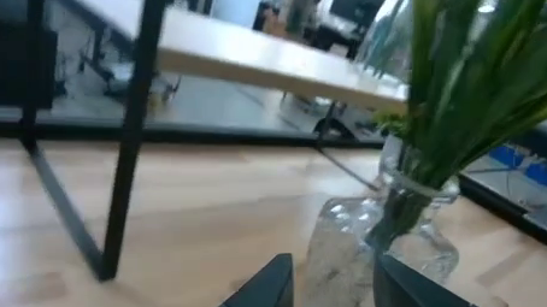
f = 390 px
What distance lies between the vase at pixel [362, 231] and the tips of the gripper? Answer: 11.0 cm.
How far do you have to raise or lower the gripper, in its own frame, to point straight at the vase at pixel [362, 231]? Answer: 3.3 cm down.
